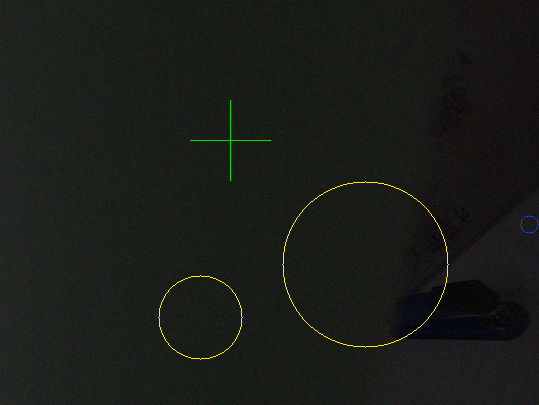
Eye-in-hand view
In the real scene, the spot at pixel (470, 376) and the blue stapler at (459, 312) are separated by 6 centimeters, point to point.
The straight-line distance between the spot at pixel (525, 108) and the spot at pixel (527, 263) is 22 centimeters.
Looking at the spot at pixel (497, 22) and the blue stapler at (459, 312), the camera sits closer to the blue stapler at (459, 312).
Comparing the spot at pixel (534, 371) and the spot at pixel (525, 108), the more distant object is the spot at pixel (525, 108).
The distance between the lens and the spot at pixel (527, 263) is 69 centimeters.
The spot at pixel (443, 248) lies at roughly 86 centimeters from the camera.
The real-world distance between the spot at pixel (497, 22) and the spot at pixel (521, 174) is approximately 20 centimeters.
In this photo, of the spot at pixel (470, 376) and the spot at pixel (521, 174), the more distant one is the spot at pixel (521, 174).
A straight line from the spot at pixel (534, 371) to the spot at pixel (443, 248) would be 27 centimeters long.
